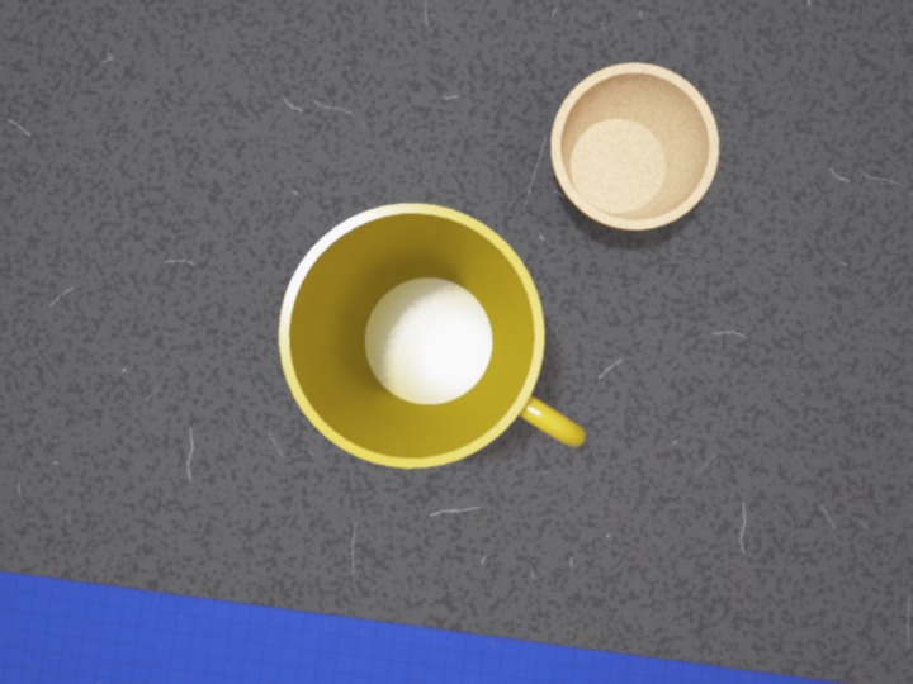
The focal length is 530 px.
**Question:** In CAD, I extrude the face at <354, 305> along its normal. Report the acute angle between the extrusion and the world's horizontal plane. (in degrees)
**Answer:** Approximately 4 deg.

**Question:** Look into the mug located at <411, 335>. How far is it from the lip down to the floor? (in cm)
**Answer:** Approximately 11.3 cm.

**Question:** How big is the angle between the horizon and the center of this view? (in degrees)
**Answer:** Approximately 89 deg.

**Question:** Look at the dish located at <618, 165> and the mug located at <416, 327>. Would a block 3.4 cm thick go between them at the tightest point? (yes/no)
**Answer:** Yes.

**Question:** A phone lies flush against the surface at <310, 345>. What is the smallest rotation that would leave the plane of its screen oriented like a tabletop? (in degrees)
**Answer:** Approximately 86 deg.

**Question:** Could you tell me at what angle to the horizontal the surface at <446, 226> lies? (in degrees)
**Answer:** Approximately 86 deg.

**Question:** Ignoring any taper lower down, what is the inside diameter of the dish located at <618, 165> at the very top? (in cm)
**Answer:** Approximately 7.9 cm.

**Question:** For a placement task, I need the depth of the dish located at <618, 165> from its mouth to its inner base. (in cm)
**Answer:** Approximately 3.0 cm.

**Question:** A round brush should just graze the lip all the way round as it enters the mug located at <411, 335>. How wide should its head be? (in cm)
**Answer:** Approximately 9.1 cm.

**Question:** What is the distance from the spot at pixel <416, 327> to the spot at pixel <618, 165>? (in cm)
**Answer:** Approximately 15.1 cm.

